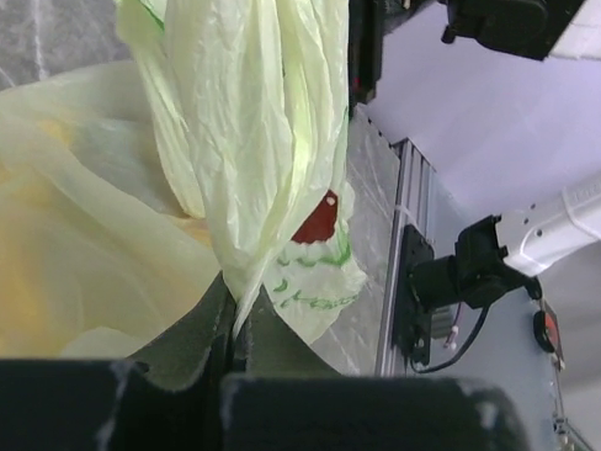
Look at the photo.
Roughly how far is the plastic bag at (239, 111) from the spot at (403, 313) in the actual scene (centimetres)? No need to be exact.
55 cm
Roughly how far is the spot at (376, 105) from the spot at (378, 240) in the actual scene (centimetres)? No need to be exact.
27 cm
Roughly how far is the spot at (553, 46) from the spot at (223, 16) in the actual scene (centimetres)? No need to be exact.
31 cm
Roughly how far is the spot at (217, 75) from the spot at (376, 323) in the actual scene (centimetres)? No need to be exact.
51 cm
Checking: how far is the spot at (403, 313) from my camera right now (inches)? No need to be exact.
24 in
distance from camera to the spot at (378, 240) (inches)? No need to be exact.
26 in
